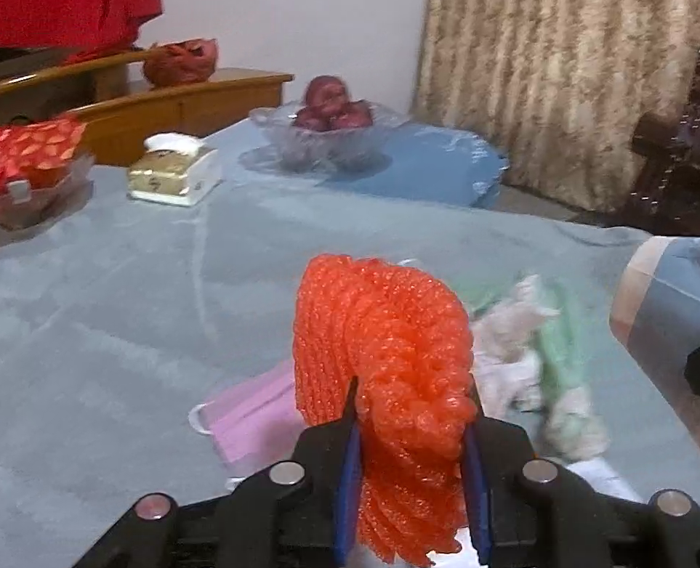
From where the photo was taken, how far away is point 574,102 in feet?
6.04

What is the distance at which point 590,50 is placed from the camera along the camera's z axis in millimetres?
1676

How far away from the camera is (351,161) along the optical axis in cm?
68.1

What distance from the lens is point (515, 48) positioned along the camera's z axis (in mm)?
1940

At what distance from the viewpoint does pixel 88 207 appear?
56.8 cm

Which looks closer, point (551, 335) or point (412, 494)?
point (412, 494)

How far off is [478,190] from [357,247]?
0.60 metres

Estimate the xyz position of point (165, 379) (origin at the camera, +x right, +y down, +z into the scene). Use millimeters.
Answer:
(-138, 70, 305)

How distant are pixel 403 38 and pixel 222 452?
97.55 inches

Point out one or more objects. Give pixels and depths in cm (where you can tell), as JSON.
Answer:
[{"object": "table", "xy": [48, 324], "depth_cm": 34.5}, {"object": "orange foam net", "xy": [386, 360]}, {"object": "red packet", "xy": [22, 171]}, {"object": "pink mask", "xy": [251, 411], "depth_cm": 26.3}, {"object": "tissue box", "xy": [175, 171], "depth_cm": 55.4}]

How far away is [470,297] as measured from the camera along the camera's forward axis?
399 mm

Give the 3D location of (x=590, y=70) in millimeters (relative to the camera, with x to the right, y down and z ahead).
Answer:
(1115, -1025, 1718)

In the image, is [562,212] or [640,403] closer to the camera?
[640,403]

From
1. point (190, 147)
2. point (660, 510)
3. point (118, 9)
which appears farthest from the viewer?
point (118, 9)

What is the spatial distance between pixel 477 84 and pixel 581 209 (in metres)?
0.88

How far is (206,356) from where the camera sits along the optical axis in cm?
32.9

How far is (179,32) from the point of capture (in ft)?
4.63

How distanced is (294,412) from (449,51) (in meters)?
2.46
